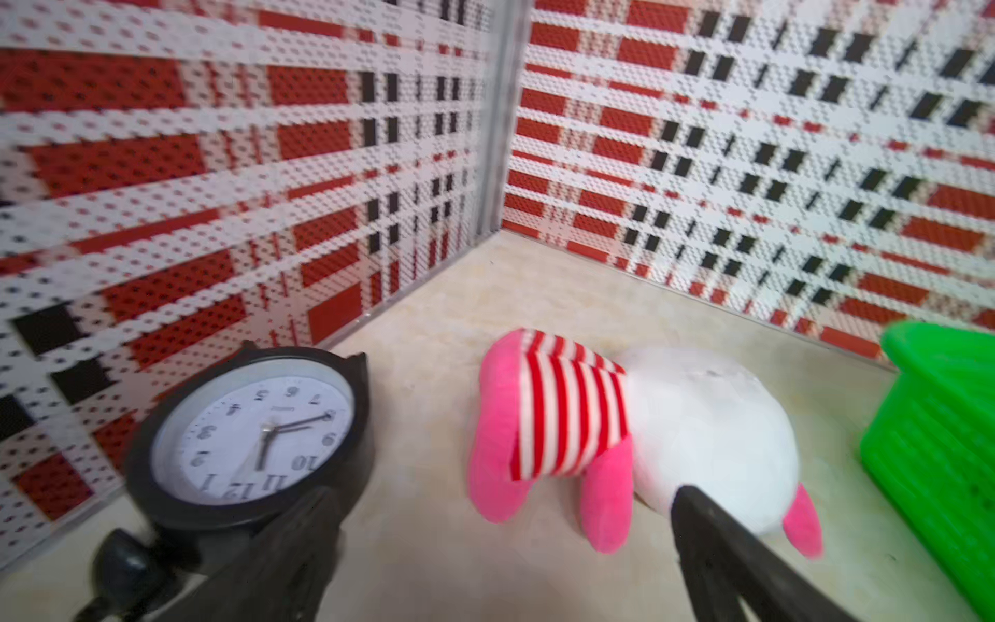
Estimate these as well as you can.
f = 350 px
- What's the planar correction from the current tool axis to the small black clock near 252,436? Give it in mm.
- It's 132 millimeters to the left and 51 millimeters down.
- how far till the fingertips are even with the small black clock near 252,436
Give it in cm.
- Roughly 7.3 centimeters ahead of the tips.
